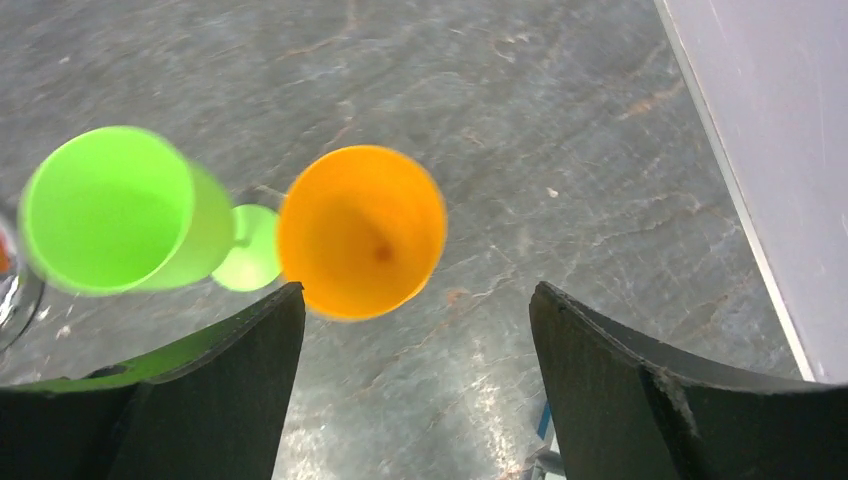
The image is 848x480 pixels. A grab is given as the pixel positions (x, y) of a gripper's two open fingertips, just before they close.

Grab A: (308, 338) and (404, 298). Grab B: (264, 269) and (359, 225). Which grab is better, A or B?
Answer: B

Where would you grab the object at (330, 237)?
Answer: [[336, 325], [449, 206]]

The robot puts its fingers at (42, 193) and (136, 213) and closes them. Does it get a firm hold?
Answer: Yes

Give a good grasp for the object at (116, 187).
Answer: [[117, 298], [175, 145]]

